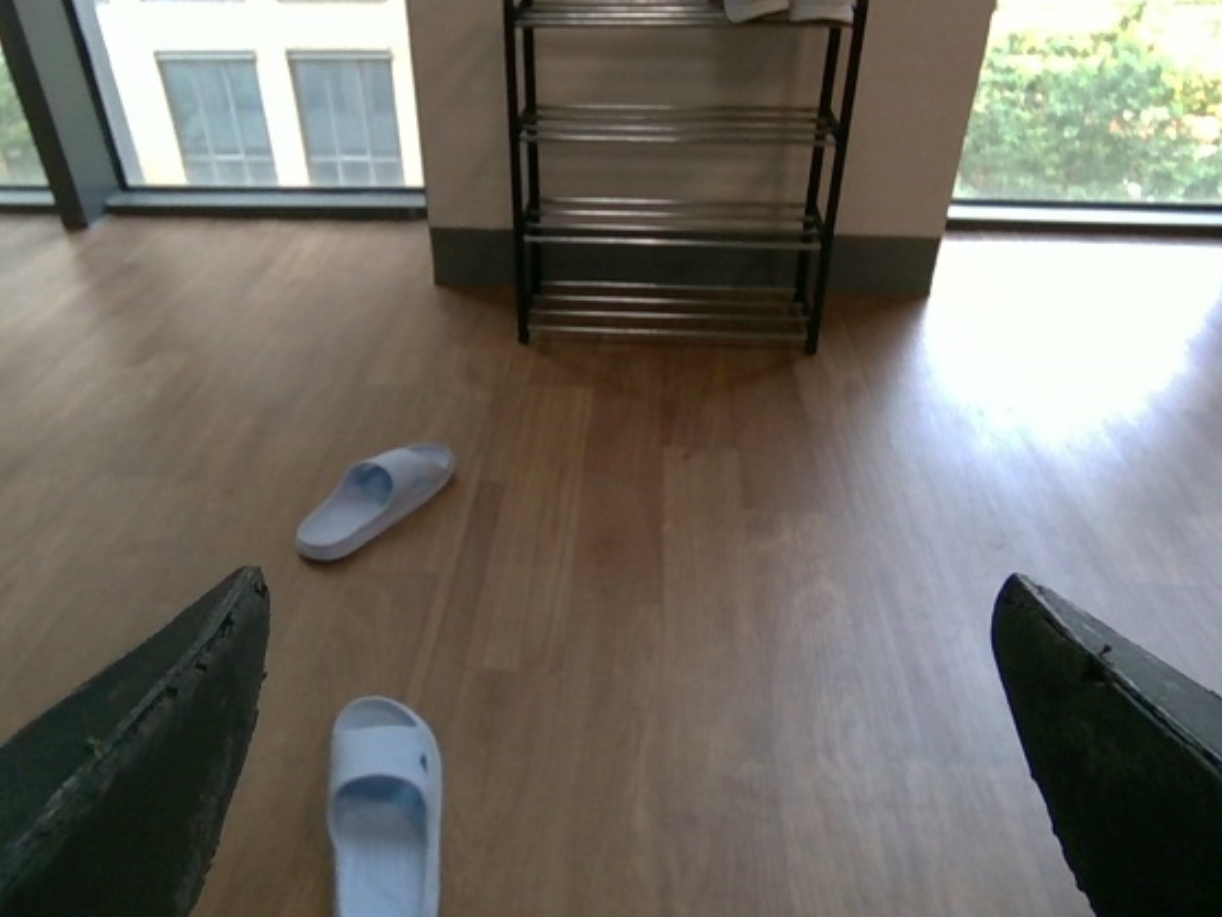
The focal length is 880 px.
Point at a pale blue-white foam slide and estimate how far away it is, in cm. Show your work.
Position in the image: (387, 762)
Edge pixels: (327, 807), (439, 807)
Apparent span = 439 - 327 = 112 px
Physical span ≈ 8.9 cm
Depth = focal length * physical span / apparent span = 880 * 8.9 / 112 = 69.9 cm
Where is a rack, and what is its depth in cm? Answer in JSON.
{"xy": [551, 303], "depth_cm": 155.4}
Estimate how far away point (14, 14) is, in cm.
165.8
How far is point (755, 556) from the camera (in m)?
1.018
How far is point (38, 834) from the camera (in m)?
0.062
